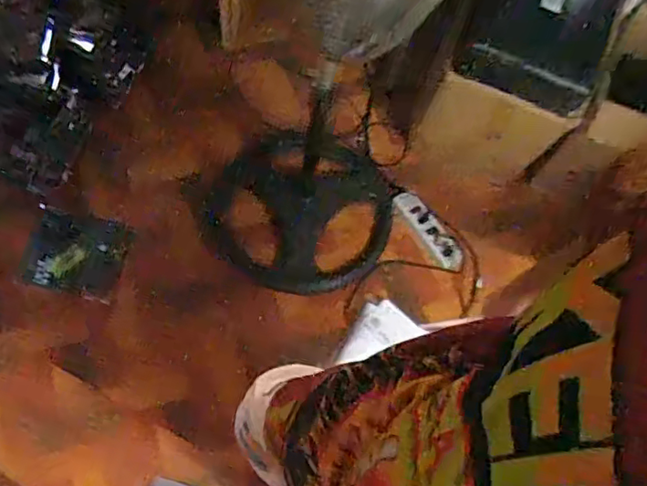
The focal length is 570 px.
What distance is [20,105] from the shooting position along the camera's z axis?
4.853 feet

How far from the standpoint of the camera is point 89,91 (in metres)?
1.612

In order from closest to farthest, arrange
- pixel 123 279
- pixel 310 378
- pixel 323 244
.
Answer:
1. pixel 310 378
2. pixel 123 279
3. pixel 323 244

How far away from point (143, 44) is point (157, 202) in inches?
18.47

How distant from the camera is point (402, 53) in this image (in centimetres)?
142.3

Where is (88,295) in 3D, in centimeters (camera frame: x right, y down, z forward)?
(-61.0, 13.5, 141.5)

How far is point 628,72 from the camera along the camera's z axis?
4.891ft

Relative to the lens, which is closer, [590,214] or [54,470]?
[54,470]

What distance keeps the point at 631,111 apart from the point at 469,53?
14.83 inches

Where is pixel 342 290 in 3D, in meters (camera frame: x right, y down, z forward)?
(0.045, 0.126, 1.533)

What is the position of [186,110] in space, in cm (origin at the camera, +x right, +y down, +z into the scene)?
(-41.2, -39.4, 170.4)

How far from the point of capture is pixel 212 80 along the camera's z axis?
1668mm

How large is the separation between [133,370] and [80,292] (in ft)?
0.833

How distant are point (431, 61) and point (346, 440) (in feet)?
3.493

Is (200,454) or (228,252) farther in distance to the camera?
(228,252)

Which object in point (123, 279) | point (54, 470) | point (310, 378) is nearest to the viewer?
point (310, 378)

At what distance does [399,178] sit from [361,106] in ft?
0.714

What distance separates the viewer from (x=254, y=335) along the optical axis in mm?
1429

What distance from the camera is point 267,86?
1.633m

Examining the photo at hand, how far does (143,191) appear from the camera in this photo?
1.502 m

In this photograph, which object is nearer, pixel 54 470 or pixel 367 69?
pixel 54 470

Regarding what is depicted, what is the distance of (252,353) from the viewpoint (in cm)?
142.3

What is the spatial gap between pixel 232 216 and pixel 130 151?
0.385 meters
